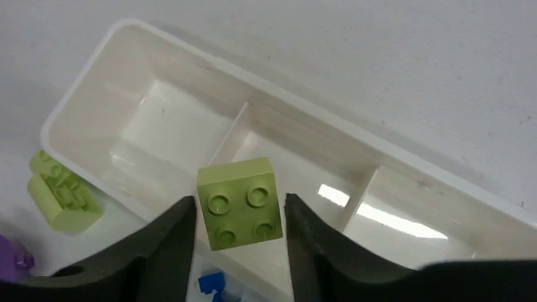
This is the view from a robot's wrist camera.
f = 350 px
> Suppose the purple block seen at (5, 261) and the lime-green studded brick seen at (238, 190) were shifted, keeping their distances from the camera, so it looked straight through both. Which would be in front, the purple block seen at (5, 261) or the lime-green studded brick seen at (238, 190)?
the lime-green studded brick
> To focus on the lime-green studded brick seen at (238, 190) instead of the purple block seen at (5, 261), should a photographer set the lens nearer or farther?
nearer
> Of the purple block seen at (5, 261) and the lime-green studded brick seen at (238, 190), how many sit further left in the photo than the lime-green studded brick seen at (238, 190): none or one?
one
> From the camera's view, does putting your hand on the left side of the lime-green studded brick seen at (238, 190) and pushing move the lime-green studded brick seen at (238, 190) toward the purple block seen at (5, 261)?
no
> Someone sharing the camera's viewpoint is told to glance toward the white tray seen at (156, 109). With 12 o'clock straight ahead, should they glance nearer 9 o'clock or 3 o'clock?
9 o'clock
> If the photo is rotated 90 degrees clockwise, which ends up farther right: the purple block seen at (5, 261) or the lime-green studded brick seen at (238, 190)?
the lime-green studded brick
